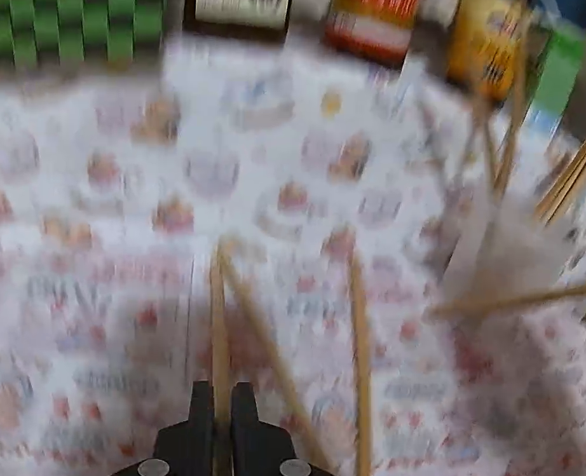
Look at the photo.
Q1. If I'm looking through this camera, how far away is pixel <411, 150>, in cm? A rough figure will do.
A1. That's 28 centimeters.

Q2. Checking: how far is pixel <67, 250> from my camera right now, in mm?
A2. 247 millimeters or so.

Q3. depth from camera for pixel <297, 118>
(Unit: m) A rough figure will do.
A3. Close to 0.24 meters.

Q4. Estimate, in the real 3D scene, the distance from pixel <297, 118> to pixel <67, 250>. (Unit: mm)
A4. About 184 millimeters, straight-line.

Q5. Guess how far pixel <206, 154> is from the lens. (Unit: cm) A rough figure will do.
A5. Roughly 24 centimeters from the viewpoint.

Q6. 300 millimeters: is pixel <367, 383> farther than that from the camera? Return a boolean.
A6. false

